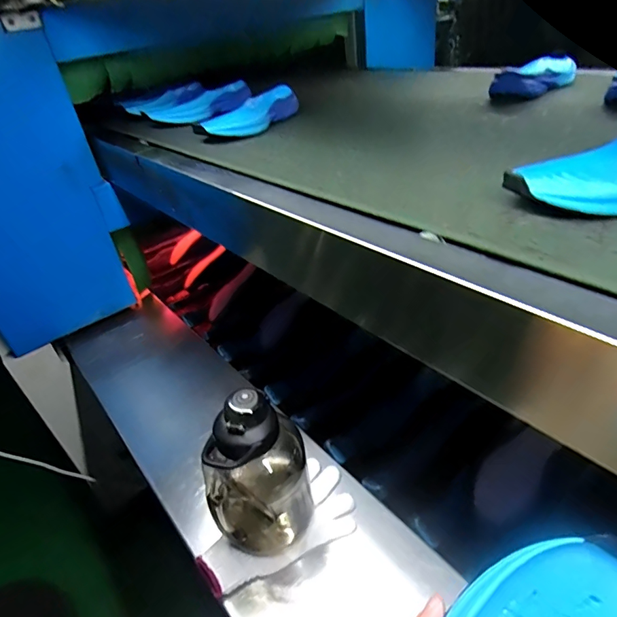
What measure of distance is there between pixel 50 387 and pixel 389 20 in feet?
4.140

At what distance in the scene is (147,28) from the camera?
789 mm

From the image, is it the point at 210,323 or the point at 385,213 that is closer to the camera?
the point at 385,213

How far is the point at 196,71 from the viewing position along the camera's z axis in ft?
3.255

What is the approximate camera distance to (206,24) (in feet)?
2.984

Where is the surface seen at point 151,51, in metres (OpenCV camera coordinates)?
(-0.303, -0.497, 0.850)

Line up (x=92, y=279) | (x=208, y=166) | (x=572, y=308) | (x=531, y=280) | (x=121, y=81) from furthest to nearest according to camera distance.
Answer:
(x=92, y=279) → (x=121, y=81) → (x=208, y=166) → (x=531, y=280) → (x=572, y=308)

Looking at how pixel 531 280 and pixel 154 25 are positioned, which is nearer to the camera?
pixel 531 280

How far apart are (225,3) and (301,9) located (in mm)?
249

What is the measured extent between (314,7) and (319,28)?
6.0 cm

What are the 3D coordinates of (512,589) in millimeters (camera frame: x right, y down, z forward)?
(111, 153, 239)

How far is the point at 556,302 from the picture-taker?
285 mm

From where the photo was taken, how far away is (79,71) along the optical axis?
30.25 inches

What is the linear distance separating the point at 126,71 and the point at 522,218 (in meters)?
0.809

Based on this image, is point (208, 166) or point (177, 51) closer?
point (208, 166)

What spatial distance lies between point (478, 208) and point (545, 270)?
4.73 inches

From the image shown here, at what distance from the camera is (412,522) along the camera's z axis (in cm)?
62.1

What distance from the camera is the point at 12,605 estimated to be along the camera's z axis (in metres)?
1.216

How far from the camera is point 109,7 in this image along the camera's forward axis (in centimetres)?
67.9

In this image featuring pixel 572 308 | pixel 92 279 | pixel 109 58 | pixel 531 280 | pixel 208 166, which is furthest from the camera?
pixel 92 279

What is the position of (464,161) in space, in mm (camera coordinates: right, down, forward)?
(191, -181, 539)

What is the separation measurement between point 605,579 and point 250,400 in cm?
35.1

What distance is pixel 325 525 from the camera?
592mm
